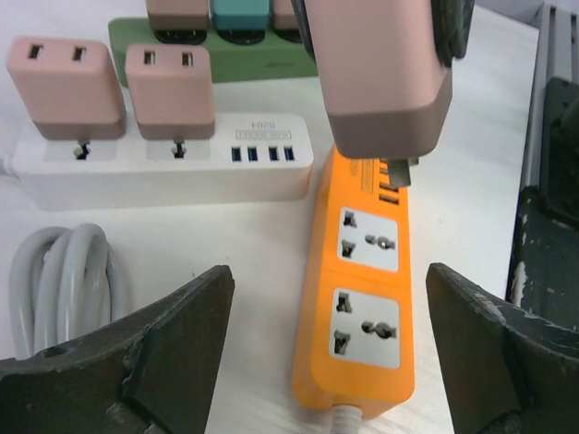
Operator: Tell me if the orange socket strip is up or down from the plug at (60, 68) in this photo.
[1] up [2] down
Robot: 2
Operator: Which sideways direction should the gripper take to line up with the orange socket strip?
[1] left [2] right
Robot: 2
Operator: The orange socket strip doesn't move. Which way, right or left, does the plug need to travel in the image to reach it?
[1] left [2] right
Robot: 2
